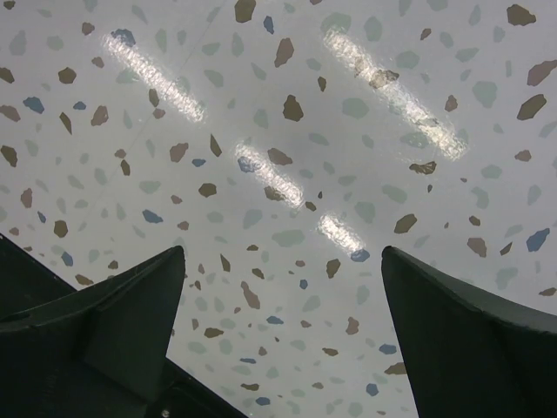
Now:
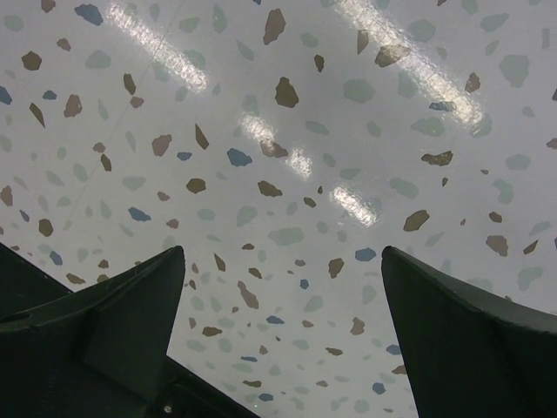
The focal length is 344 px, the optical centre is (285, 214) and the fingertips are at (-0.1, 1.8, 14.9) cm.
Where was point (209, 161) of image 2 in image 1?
[221, 167]
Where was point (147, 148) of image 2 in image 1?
[165, 155]
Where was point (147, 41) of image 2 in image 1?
[173, 61]
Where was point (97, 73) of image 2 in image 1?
[126, 87]
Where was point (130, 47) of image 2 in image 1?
[157, 66]
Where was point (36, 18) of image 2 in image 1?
[76, 39]
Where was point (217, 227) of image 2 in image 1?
[225, 229]
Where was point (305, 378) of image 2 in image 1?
[301, 380]
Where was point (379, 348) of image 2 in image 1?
[373, 348]
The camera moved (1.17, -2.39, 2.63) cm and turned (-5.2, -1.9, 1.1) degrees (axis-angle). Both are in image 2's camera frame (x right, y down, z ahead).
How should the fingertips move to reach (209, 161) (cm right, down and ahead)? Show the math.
In image 1: (221, 167)
Lens distortion: small
With the camera's turn undone = (221, 167) rotated by (5.2, 1.9, -1.1) degrees = (231, 136)
Disparity in y = 136 - 161 = -25 px
Pixels from centre = 136 - 214 = -78 px
Depth = (focal length * move down - pixels from centre * move ahead) / disparity = (344 * (-2.39) - (-78) * 2.63) / (-25) = (-822.16 - (-205.14)) / (-25) = -617.02 / (-25) = 24.7 cm
Right of the camera = (x - centre x) * depth / focal length = (209 - 285) * 24.7 / 344 = -5.5 cm
Down from the camera = (y - centre y) * depth / focal length = (161 - 214) * 24.7 / 344 = -3.8 cm
Offset = (right, down, depth) - fingertips = (-5.5, -3.8, 24.7) - (-0.1, 1.8, 14.9) = (-5.4, -5.6, 9.8) cm
Is that point where the fingertips would close? no
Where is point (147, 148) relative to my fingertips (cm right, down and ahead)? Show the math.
In image 1: (165, 155)
Lens distortion: small
With the camera's turn undone = (165, 155) rotated by (5.2, 1.9, -1.1) degrees = (174, 125)
Disparity in x = 174 - 147 = 27 px
Pixels from centre = 174 - 285 = -111 px
Depth = (focal length * move right - pixels from centre * move ahead) / disparity = (344 * 1.17 - (-111) * 2.63) / 27 = (402.48 - (-291.93)) / 27 = 694.41 / 27 = 25.7 cm
Right of the camera = (x - centre x) * depth / focal length = (147 - 285) * 25.7 / 344 = -10.3 cm
Down from the camera = (y - centre y) * depth / focal length = (148 - 214) * 25.7 / 344 = -4.9 cm
Offset = (right, down, depth) - fingertips = (-10.3, -4.9, 25.7) - (-0.1, 1.8, 14.9) = (-10.2, -6.7, 10.8) cm
Is that point where the fingertips would close? no
